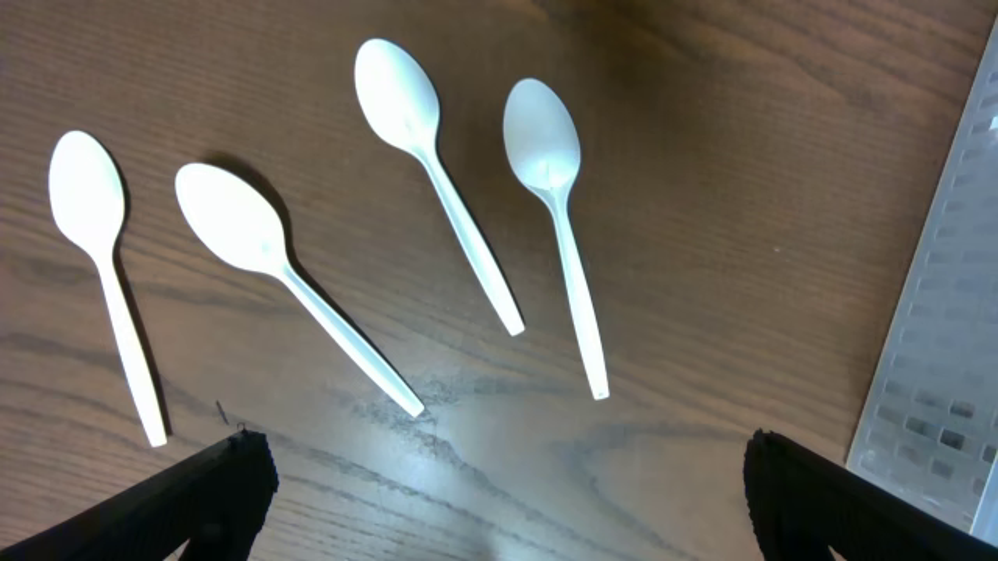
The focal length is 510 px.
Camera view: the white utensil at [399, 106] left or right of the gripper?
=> Left
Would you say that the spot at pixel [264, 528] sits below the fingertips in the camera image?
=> Yes
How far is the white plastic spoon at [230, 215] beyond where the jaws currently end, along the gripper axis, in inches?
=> 6.8 in
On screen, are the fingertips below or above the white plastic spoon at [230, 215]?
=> Below
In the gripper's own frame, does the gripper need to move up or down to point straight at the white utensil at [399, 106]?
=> Up
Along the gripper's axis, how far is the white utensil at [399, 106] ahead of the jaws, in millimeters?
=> 198 mm
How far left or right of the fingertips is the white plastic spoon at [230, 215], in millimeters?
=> Left by 138 mm
